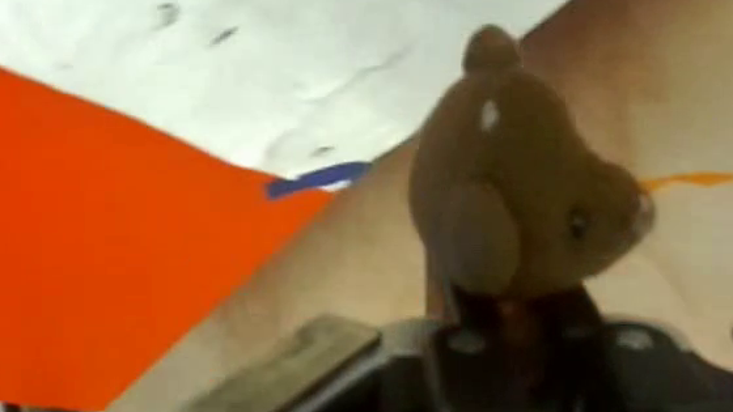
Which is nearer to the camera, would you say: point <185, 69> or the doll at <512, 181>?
The closer one is the doll at <512, 181>.
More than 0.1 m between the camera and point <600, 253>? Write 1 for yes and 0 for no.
1
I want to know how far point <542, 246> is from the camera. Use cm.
13.7 cm or so.
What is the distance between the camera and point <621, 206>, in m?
Close to 0.140 m.
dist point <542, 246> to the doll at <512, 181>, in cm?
It's about 1.1 cm.
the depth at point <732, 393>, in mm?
About 122 mm.
